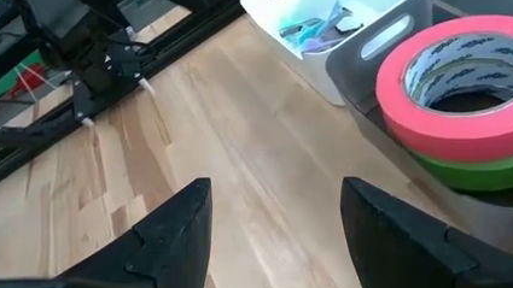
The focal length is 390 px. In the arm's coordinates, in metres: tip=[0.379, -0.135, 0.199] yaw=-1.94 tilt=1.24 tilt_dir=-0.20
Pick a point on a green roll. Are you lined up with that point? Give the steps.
Green roll: at (509, 172)
Where the gripper would land, going straight down: below the picture
Gap right in the picture ≈ 0.095 m
Gap up in the picture ≈ 0.092 m
Picture right, in the arm's axes = (cos(yaw), sin(yaw)) = (cos(-1.94), sin(-1.94)) = (-0.361, -0.933)
Picture up, in the arm's axes = (-sin(yaw), cos(yaw)) = (0.933, -0.361)
Move = gap right * picture right + gap up * picture up = 0.095 * (-0.361, -0.933) + 0.092 * (0.933, -0.361) = (0.052, -0.122) m
New position = tip + move = (0.379, -0.135) + (0.052, -0.122) = (0.431, -0.257) m
Distance to move = sqrt(0.052^2 + (-0.122)^2) = 0.133 m
Lined up (within 0.02 m)? 0.133 >= 0.02, so no
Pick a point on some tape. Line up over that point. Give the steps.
Tape: at (483, 53)
Where the gripper would land, going straight down: below the picture
Gap right in the picture ≈ 0.120 m
Gap up in the picture ≈ 0.185 m
Picture right, in the arm's axes = (cos(yaw), sin(yaw)) = (cos(-1.94), sin(-1.94)) = (-0.361, -0.933)
Picture up, in the arm's axes = (-sin(yaw), cos(yaw)) = (0.933, -0.361)
Move = gap right * picture right + gap up * picture up = 0.120 * (-0.361, -0.933) + 0.185 * (0.933, -0.361) = (0.129, -0.179) m
New position = tip + move = (0.379, -0.135) + (0.129, -0.179) = (0.508, -0.314) m
Distance to move = sqrt(0.129^2 + (-0.179)^2) = 0.221 m
Lined up to begin with (within 0.02 m)? 0.221 >= 0.02, so no
